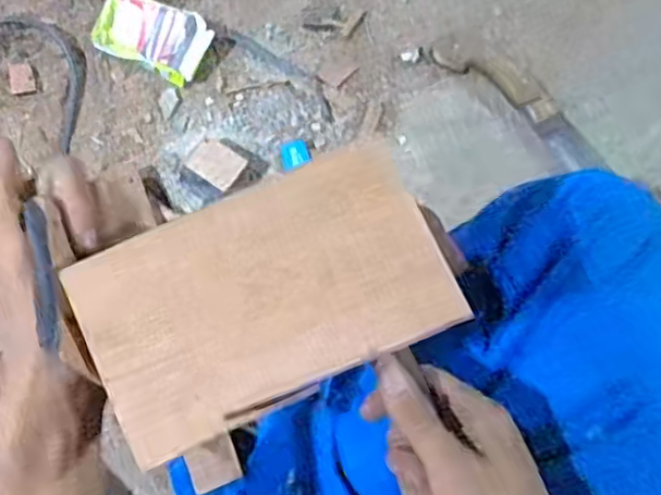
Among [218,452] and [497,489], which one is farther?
[218,452]

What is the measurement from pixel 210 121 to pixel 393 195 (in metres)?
0.362

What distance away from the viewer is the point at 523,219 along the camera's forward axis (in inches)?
19.40

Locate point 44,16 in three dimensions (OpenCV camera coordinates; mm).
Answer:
(-268, -217, 608)

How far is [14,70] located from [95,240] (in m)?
0.372

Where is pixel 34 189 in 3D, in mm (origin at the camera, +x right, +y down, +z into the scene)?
(-138, -27, 310)

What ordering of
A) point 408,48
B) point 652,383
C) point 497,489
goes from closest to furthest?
point 497,489 < point 652,383 < point 408,48

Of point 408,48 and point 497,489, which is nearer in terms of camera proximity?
point 497,489

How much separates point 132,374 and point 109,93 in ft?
1.330

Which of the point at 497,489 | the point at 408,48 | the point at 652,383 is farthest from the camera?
the point at 408,48

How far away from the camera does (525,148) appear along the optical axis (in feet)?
2.108

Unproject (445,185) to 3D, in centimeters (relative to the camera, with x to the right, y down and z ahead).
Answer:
(9.5, -5.7, 63.1)

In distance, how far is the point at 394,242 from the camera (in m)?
0.285

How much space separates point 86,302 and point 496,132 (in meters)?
0.469

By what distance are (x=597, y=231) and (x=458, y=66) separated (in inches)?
8.62

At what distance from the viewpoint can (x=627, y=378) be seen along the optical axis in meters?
0.493

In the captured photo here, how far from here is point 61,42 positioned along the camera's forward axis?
0.606 m

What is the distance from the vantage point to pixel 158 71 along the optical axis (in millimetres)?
600

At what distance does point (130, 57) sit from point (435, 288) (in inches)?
17.08

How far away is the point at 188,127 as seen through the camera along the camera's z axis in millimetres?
605

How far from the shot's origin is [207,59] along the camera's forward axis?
2.024 feet

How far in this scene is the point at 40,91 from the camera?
1.960 ft
